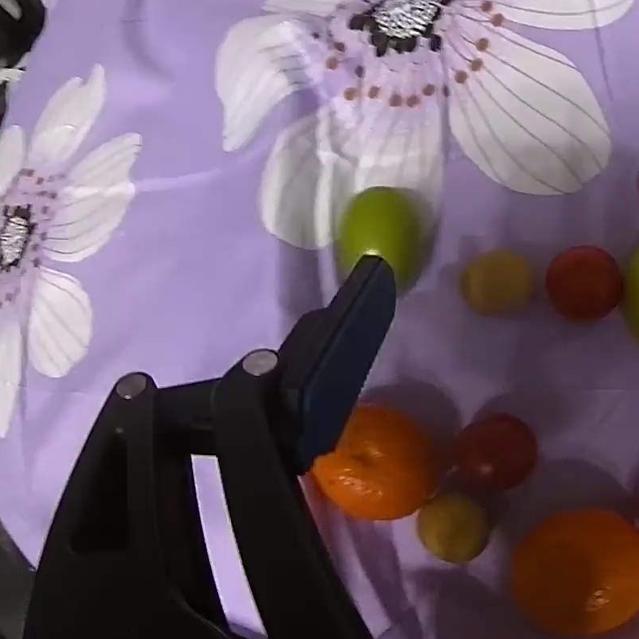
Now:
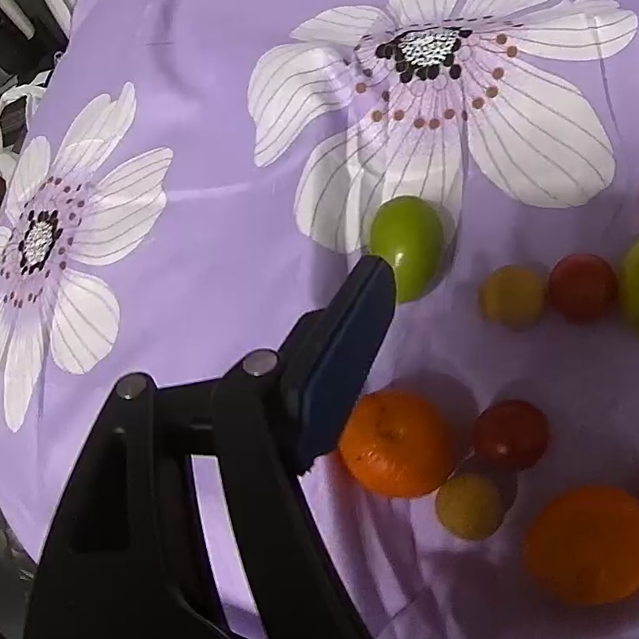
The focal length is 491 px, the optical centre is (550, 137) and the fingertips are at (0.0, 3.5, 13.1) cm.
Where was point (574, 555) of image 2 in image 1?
[569, 588]
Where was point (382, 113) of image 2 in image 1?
[356, 90]
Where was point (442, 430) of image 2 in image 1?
[421, 446]
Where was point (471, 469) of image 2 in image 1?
[454, 488]
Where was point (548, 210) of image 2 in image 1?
[538, 197]
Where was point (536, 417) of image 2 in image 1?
[524, 432]
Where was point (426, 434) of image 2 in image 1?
[404, 454]
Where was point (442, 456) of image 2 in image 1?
[421, 476]
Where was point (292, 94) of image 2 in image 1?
[259, 71]
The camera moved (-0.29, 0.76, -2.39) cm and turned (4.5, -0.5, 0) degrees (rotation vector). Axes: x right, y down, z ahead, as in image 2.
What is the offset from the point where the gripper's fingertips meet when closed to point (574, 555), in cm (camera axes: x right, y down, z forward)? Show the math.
Match in image 1: (569, 588)
Lens distortion: too large to triangulate
Depth by eye ≈ 10.6 cm
Right of the camera ≈ 0.7 cm
Down from the camera ≈ 12.4 cm
From the fingertips = (right, down, depth) − fingertips = (0.7, 12.4, 10.6) − (0.0, 3.5, 13.1) = (0.7, 8.9, -2.5) cm
Would closing now pinch that exact spot? no
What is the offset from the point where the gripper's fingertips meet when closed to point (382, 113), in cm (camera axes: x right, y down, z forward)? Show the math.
Match in image 1: (356, 90)
Lens distortion: too large to triangulate
Depth by eye ≈ 24.5 cm
Right of the camera ≈ -8.7 cm
Down from the camera ≈ -1.2 cm
From the fingertips = (right, down, depth) − fingertips = (-8.7, -1.2, 24.5) − (0.0, 3.5, 13.1) = (-8.7, -4.7, 11.4) cm
Would closing now pinch that exact spot? no
